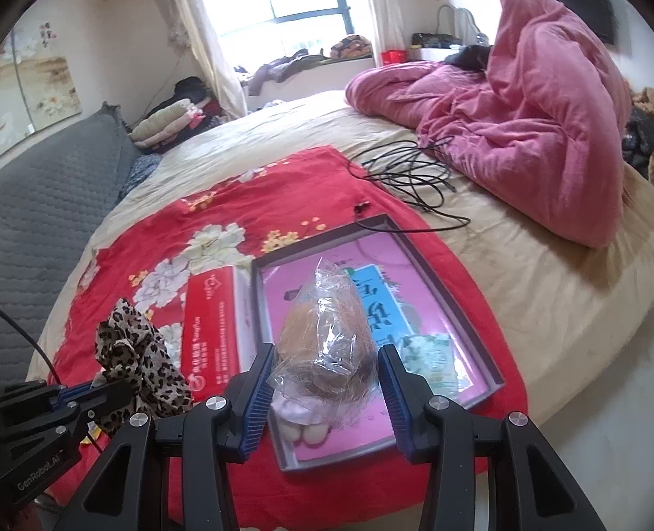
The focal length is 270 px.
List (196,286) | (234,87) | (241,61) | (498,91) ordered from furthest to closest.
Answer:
1. (241,61)
2. (234,87)
3. (498,91)
4. (196,286)

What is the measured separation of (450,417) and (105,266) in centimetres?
87.7

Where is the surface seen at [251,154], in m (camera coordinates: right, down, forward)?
(-0.276, -0.409, 0.912)

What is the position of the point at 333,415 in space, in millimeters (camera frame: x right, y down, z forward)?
(2, 62, 101)

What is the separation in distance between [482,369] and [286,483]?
0.764 ft

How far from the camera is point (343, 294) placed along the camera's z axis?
0.123 meters

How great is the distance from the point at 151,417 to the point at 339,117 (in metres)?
1.164

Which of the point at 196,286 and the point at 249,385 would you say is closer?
the point at 249,385

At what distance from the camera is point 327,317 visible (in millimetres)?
112

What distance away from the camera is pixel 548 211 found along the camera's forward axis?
0.317 meters

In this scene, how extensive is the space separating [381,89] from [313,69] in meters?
2.120

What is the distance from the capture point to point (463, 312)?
0.263m

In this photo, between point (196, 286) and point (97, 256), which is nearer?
point (196, 286)

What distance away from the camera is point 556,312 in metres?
0.259

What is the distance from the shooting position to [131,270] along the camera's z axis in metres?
0.555

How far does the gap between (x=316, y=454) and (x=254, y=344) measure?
5.49 inches

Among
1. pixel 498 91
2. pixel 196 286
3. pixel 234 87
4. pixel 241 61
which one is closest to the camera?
pixel 196 286

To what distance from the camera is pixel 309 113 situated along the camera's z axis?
46.78 inches

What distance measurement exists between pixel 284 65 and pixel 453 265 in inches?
114.83

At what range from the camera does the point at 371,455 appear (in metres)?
0.210

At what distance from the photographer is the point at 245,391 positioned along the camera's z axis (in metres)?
0.082

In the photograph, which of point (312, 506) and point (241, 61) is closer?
point (312, 506)

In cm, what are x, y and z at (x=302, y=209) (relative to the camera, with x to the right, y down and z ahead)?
(-4.9, -11.2, 53.9)
